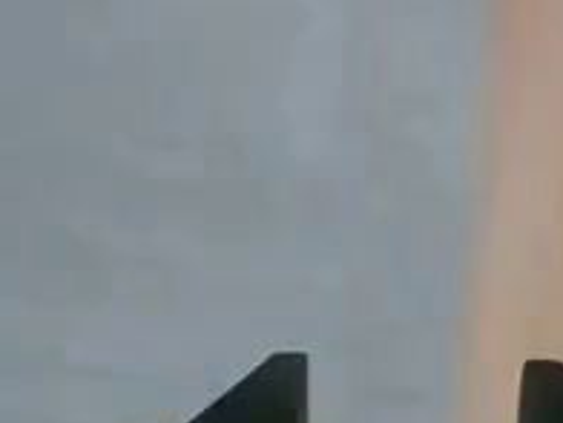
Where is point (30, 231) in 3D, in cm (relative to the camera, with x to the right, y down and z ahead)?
(-6.2, 0.5, 23.8)

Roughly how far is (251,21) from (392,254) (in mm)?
75

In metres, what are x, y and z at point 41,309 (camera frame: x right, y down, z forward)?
(-0.059, 0.025, 0.236)

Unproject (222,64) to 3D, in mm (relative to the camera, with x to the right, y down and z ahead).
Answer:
(-15, -39, 256)

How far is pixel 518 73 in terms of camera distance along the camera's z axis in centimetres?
27.7

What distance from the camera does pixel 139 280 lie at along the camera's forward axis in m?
0.24

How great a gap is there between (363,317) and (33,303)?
8.7 cm

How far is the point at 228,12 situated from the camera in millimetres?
258

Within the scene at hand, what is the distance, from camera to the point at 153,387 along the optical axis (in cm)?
23.9

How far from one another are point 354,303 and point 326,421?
0.108ft

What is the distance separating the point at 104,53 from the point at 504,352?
0.14 m

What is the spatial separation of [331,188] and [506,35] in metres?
0.07

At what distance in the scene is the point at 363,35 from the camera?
26.7 cm

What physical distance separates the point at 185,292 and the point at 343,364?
4.7cm

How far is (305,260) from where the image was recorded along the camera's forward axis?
0.25m

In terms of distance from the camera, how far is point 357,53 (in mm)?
265

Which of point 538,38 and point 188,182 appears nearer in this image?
point 188,182

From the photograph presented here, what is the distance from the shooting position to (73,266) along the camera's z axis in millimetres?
239

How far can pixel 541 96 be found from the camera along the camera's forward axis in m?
0.28

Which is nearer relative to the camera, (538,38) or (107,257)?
(107,257)
